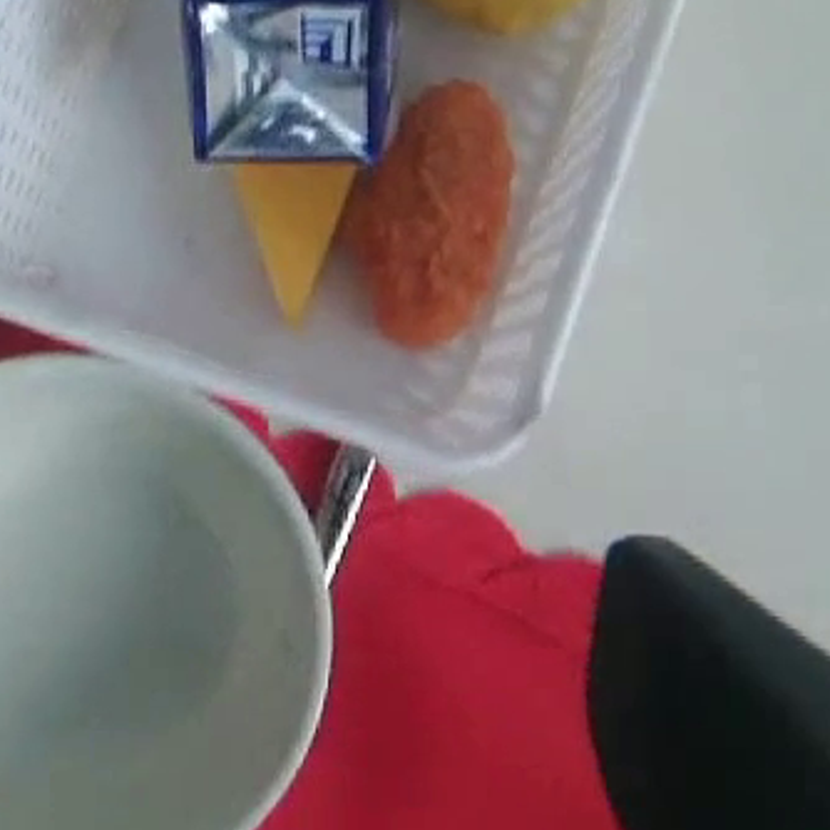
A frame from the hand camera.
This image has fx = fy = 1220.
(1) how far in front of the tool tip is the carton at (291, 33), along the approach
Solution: 0.171 m
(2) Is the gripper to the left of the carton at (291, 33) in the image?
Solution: yes
